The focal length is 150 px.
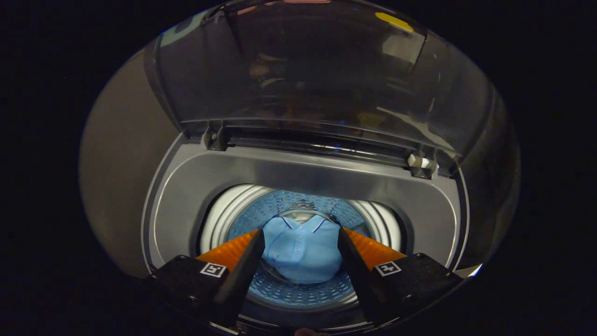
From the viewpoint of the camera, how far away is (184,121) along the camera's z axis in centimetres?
16.1

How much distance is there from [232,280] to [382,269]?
0.284 feet

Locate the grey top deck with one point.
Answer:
(317, 175)

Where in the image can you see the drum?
(261, 212)

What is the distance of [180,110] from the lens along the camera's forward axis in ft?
0.481

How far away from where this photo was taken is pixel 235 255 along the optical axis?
0.092 metres

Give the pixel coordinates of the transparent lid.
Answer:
(298, 70)

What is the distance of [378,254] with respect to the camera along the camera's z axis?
89 mm

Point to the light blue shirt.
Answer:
(300, 247)

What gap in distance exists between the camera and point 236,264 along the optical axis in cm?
7.9

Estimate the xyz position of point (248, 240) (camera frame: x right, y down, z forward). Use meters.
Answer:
(-0.048, 0.069, 0.122)

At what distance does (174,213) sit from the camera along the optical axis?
0.433 feet

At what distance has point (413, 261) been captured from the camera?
0.060m

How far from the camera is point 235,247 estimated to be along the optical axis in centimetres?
10.5

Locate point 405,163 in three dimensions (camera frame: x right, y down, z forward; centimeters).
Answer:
(12.4, -1.5, 15.2)
